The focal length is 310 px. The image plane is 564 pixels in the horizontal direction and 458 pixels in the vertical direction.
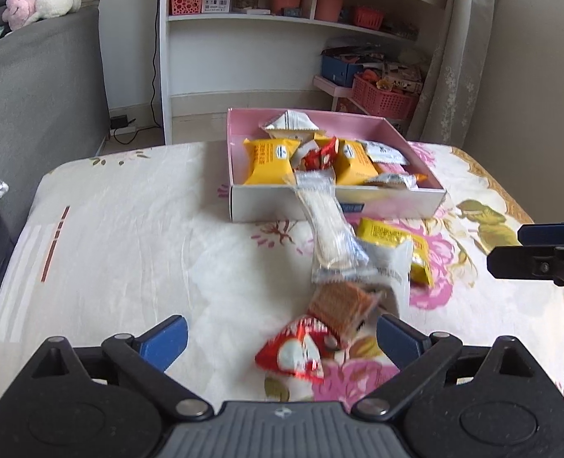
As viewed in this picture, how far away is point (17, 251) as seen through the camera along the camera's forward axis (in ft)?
0.819

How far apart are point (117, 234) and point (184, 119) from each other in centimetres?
101.6

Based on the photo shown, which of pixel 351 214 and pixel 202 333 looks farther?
pixel 351 214

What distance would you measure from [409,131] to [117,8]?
113.5 centimetres

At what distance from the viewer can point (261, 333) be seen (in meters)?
0.233

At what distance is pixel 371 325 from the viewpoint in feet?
0.812

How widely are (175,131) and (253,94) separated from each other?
366 millimetres

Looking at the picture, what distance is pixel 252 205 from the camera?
305 mm

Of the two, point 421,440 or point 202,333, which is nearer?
point 421,440

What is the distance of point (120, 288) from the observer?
24.3cm

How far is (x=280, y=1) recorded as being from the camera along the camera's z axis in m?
0.871

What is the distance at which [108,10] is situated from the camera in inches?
28.90

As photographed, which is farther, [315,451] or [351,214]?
[351,214]

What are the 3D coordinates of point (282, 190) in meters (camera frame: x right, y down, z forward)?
(0.000, -0.037, 0.296)

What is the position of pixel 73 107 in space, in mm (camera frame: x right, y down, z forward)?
(-533, -321, 616)

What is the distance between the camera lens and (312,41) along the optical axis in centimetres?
111.0

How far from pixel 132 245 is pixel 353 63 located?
1.073 m

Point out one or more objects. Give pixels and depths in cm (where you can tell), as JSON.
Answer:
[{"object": "clear cracker packet", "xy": [327, 225]}, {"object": "grey sofa", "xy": [24, 90]}, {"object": "orange wafer packet", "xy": [337, 307], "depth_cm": 22.0}, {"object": "yellow packet", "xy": [392, 238]}, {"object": "red packet", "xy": [297, 354], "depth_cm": 19.1}, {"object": "pink box", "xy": [239, 204], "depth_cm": 30.2}]
